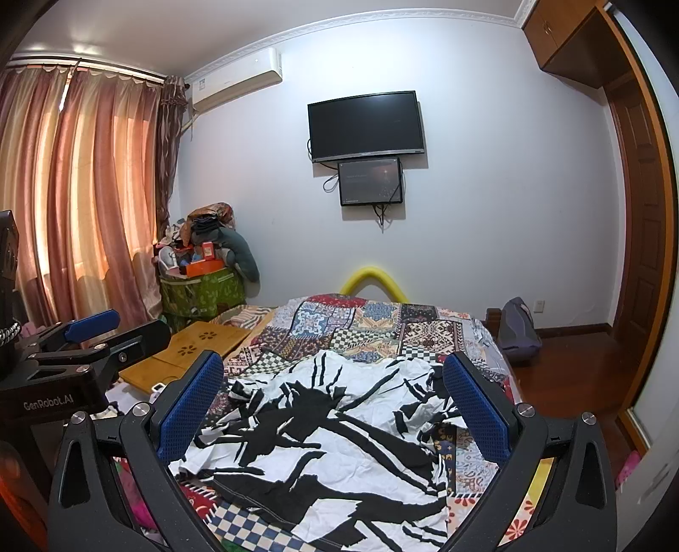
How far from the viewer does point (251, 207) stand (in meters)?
1.879

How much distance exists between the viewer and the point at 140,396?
2.211 ft

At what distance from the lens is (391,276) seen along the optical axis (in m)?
1.718

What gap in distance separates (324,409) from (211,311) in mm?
1508

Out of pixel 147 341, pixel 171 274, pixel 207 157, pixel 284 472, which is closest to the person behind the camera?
pixel 147 341

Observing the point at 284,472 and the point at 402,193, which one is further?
the point at 402,193

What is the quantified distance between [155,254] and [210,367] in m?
2.170

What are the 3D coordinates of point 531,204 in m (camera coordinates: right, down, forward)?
(1.326, -0.512, 1.316)

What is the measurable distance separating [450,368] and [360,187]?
157.4cm

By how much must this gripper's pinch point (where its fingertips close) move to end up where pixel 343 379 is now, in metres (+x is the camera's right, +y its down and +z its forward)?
(0.022, 0.171, 0.399)

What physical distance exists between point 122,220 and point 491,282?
262.0 centimetres

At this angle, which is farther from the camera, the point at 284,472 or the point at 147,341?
the point at 284,472

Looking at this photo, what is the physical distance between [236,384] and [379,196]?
4.489 ft

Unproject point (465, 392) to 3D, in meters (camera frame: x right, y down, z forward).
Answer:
(0.056, 0.046, 0.093)

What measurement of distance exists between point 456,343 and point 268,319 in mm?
710

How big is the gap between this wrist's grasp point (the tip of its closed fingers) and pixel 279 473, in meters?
0.270

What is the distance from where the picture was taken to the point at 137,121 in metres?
1.415

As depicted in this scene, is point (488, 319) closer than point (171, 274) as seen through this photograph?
Yes

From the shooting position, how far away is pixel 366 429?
351mm

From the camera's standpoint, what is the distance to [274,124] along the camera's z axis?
1.659m

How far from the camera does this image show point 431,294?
5.492 ft

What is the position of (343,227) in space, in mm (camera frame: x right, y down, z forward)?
(73, -361, 1728)

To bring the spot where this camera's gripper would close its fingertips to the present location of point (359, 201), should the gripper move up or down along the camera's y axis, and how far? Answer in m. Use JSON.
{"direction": "up", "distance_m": 0.536}

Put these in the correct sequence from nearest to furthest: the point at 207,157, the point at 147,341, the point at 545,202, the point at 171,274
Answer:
the point at 147,341 < the point at 545,202 < the point at 171,274 < the point at 207,157

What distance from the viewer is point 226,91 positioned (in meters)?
1.566

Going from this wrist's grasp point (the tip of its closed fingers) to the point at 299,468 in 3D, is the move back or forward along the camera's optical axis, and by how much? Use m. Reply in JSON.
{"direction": "forward", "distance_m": 0.151}

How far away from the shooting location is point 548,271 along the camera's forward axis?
1.382 meters
